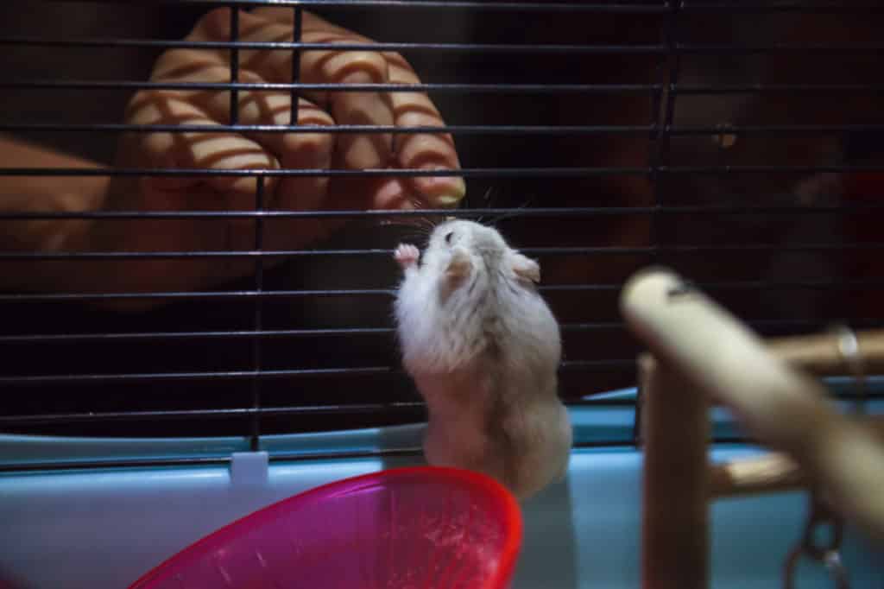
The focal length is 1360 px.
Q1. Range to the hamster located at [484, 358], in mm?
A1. roughly 398mm

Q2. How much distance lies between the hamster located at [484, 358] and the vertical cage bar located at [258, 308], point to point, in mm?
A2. roughly 80mm

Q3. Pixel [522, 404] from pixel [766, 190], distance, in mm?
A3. roughly 183mm

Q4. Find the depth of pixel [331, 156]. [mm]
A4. roughly 445mm

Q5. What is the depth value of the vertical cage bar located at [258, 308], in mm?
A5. roughly 432mm

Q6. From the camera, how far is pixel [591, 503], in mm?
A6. roughly 437mm

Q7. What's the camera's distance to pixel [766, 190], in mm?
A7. roughly 533mm

